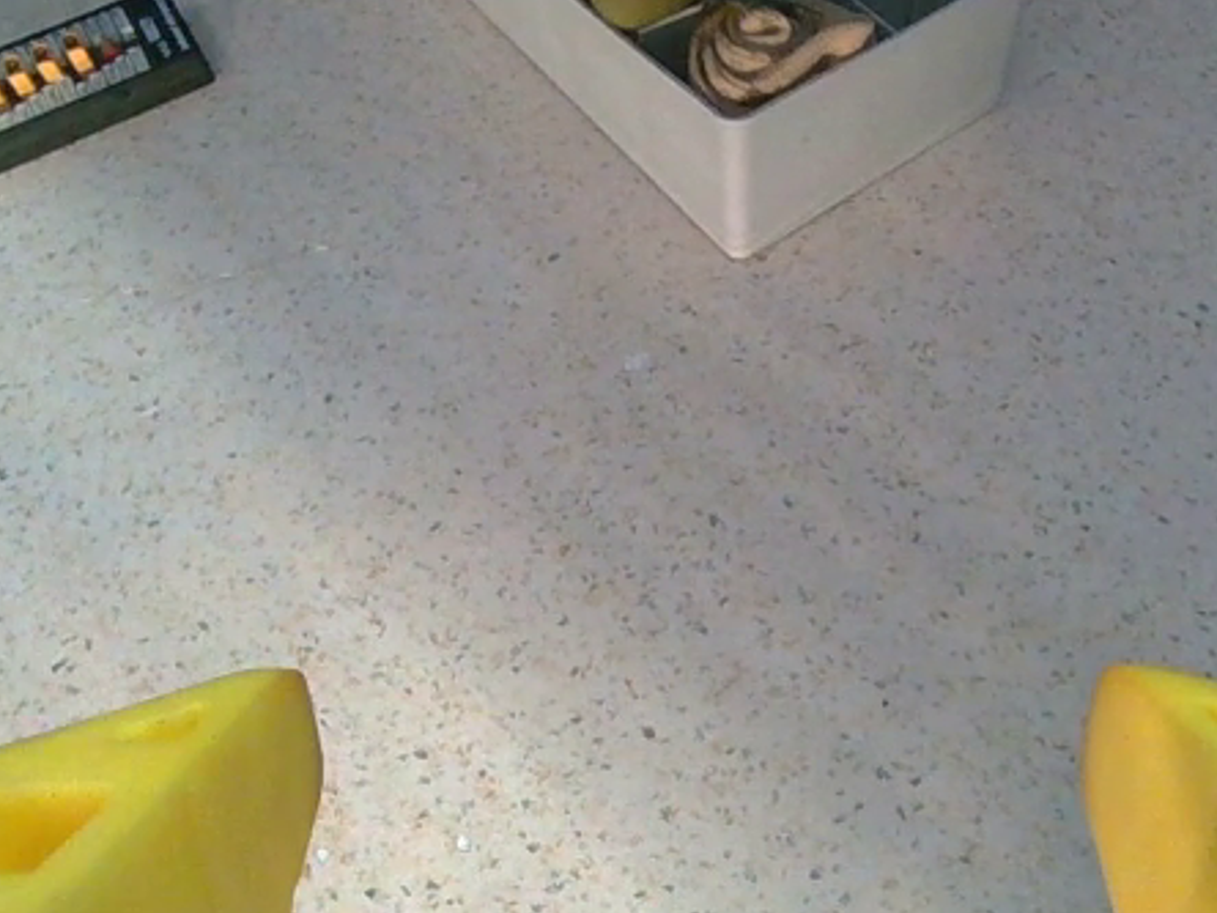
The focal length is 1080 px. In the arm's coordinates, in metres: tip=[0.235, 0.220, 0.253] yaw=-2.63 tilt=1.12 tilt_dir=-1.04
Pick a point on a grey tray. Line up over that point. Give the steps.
Grey tray: at (831, 152)
Spot straight below the gripper: below the image
Error right in the image ~ 0.047 m
Error up in the image ~ 0.282 m
Image right, in the arm's axes = (cos(yaw), sin(yaw)) = (cos(-2.63), sin(-2.63)) = (-0.872, -0.490)
Image up, in the arm's axes = (-sin(yaw), cos(yaw)) = (0.490, -0.872)
Move = error right * image right + error up * image up = 0.047 * (-0.872, -0.490) + 0.282 * (0.490, -0.872) = (0.097, -0.269) m
New position = tip + move = (0.235, 0.220) + (0.097, -0.269) = (0.332, -0.049) m
Length of the move = sqrt(0.097**2 + (-0.269)**2) = 0.286 m
Lined up already (within 0.02 m)? 0.286 >= 0.02, so no
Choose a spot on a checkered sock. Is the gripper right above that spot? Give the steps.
Checkered sock: at (768, 50)
Spot straight below the gripper: below the image
Error right in the image ~ 0.022 m
Error up in the image ~ 0.281 m
Image right, in the arm's axes = (cos(yaw), sin(yaw)) = (cos(-2.63), sin(-2.63)) = (-0.872, -0.490)
Image up, in the arm's axes = (-sin(yaw), cos(yaw)) = (0.490, -0.872)
Move = error right * image right + error up * image up = 0.022 * (-0.872, -0.490) + 0.281 * (0.490, -0.872) = (0.119, -0.256) m
New position = tip + move = (0.235, 0.220) + (0.119, -0.256) = (0.354, -0.036) m
Length of the move = sqrt(0.119**2 + (-0.256)**2) = 0.282 m
Lined up (within 0.02 m)? 0.282 >= 0.02, so no
